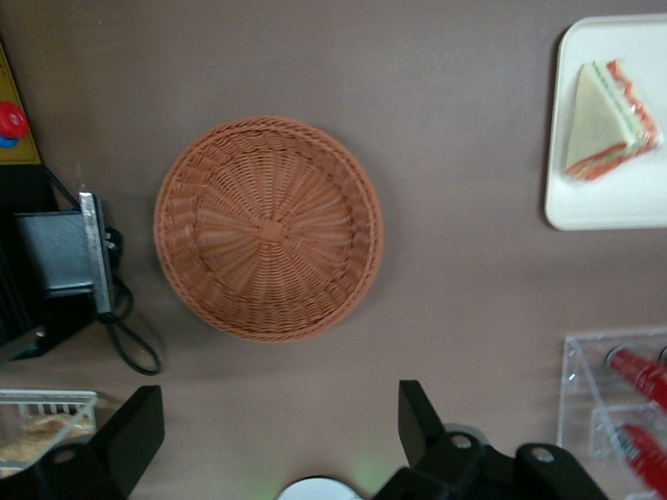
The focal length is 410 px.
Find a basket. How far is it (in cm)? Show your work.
Pixel: (269, 218)
Endpoints: (154, 229), (383, 229)
Apparent size = 383 - 154 = 229 px
Real size ≈ 29.0 cm
Depth = focal length * real size / apparent size = 410 * 29.0 / 229 = 51.9 cm
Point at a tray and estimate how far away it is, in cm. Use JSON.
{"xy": [626, 198], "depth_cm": 55.8}
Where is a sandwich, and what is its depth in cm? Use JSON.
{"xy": [615, 127], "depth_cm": 45.8}
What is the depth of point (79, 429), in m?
0.603
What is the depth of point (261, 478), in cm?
67.1
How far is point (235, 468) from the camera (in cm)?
66.5
